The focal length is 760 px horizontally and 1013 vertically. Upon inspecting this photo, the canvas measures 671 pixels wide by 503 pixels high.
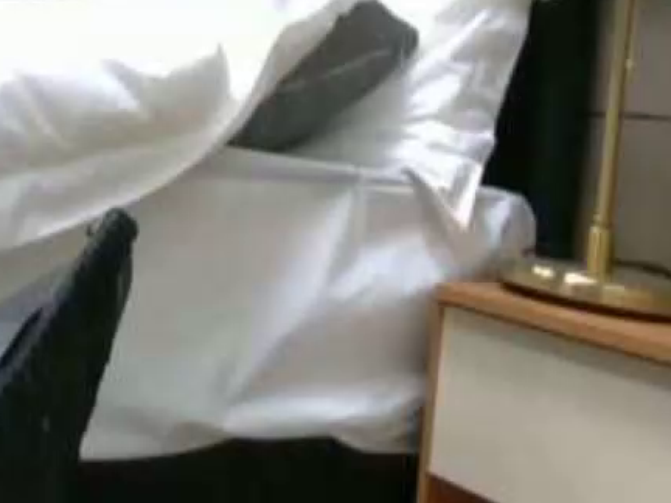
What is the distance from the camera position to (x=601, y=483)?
647mm

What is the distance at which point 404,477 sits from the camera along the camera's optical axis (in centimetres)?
87.9

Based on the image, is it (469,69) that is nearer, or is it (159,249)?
(159,249)

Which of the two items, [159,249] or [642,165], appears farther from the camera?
[642,165]

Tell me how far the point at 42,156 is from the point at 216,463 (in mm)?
272

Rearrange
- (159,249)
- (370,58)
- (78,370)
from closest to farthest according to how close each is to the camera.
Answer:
1. (78,370)
2. (159,249)
3. (370,58)

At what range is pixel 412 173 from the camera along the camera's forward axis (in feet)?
2.71

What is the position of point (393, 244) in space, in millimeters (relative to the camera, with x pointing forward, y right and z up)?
(799, 63, 5)

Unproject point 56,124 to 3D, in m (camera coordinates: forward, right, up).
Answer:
(0.532, -0.188, 0.064)

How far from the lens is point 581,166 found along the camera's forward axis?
97.4 cm

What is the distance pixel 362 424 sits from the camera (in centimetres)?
76.3

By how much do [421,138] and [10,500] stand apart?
2.650ft

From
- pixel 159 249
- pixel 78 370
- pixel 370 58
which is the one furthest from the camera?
pixel 370 58

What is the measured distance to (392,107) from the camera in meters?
0.90

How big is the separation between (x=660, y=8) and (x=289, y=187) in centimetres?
52.2

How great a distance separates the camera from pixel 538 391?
2.296ft

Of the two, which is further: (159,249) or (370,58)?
(370,58)

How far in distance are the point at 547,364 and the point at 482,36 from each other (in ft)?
1.20

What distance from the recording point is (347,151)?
0.87 m

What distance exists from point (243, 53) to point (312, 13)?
93 millimetres

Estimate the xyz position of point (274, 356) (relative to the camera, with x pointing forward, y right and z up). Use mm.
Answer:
(693, -54, -72)

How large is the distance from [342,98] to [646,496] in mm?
468

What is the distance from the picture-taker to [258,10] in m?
0.70
